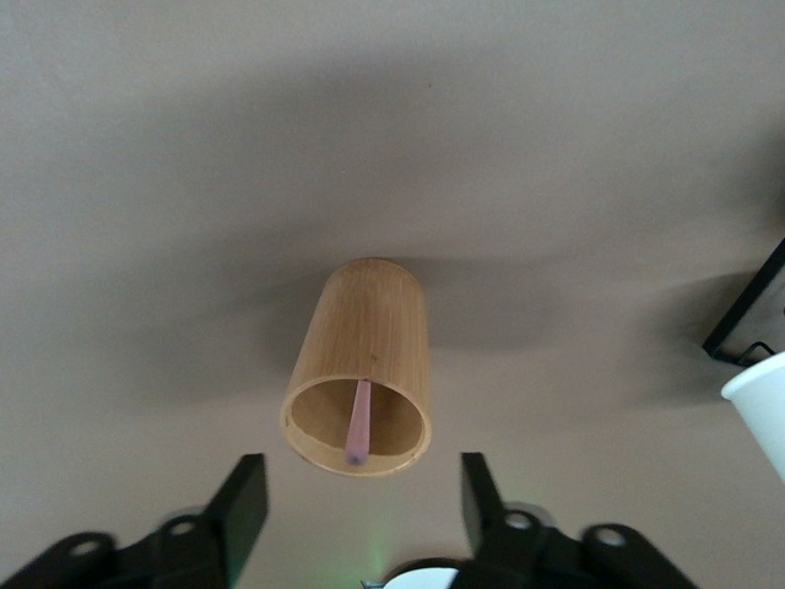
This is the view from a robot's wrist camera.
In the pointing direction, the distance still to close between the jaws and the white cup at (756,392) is 10.6cm.
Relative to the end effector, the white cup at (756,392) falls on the right.
